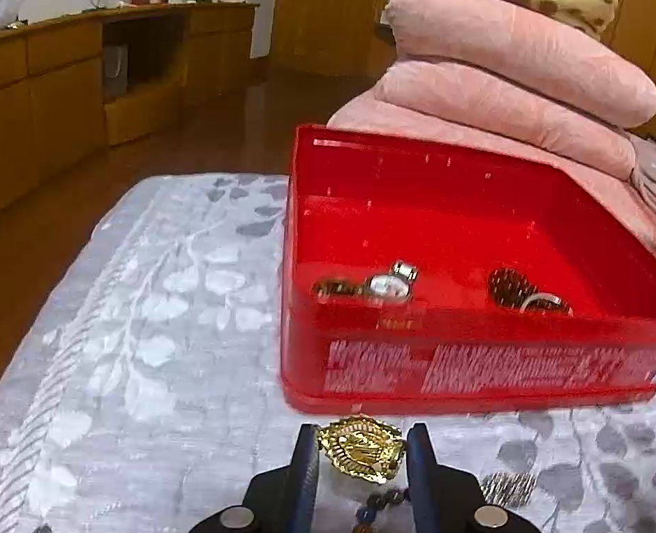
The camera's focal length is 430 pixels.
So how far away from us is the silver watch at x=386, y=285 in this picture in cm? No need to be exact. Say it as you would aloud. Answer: twenty-six centimetres
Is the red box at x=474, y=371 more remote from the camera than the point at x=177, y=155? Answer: no
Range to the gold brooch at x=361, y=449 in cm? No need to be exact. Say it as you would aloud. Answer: twelve centimetres
